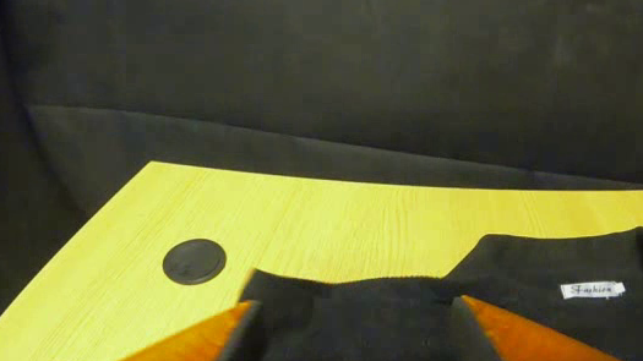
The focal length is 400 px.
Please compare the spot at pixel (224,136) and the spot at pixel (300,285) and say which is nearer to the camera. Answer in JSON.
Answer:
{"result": "spot at pixel (300,285)"}
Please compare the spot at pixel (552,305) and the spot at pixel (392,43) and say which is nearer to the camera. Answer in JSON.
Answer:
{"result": "spot at pixel (552,305)"}
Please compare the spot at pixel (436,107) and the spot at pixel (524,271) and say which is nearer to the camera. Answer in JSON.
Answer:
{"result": "spot at pixel (524,271)"}
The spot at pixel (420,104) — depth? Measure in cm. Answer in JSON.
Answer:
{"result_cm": 42.2}
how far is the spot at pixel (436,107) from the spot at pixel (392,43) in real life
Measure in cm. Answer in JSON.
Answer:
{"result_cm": 9.6}
